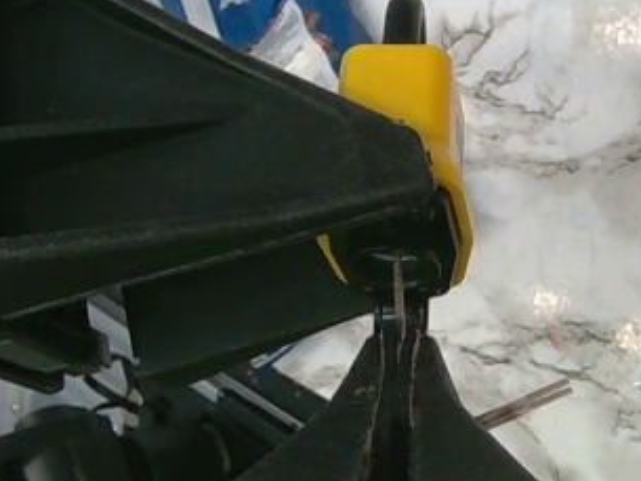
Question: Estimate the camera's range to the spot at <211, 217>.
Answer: Roughly 5.4 inches.

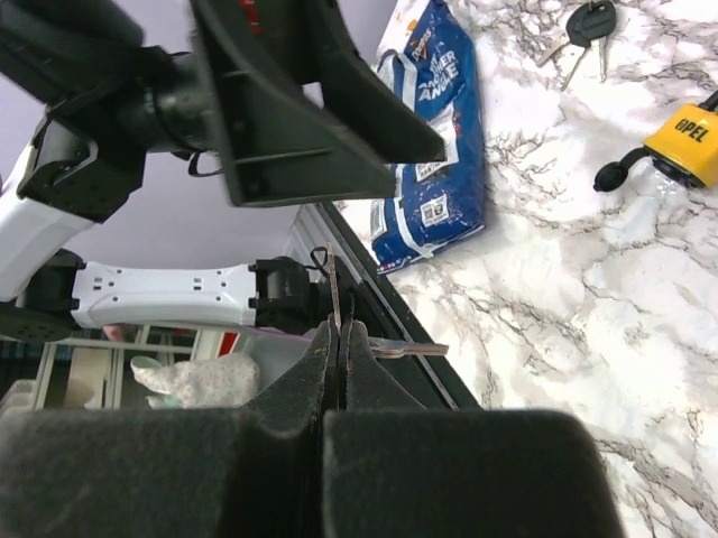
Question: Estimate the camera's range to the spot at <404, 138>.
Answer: Roughly 10.2 inches.

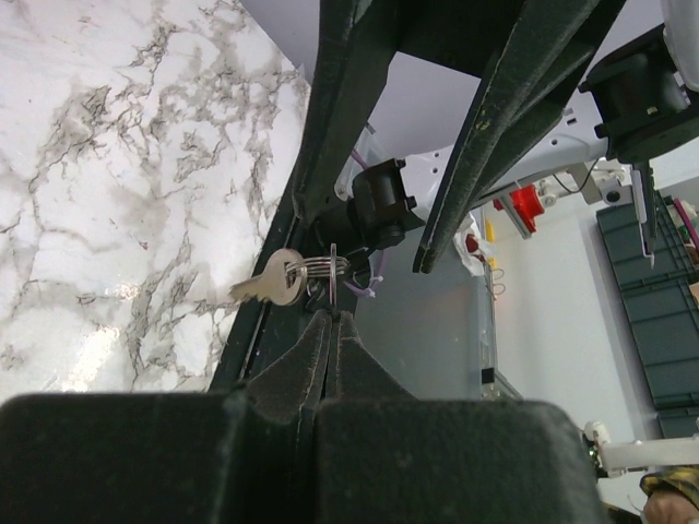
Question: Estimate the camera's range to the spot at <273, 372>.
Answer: Roughly 3.6 inches.

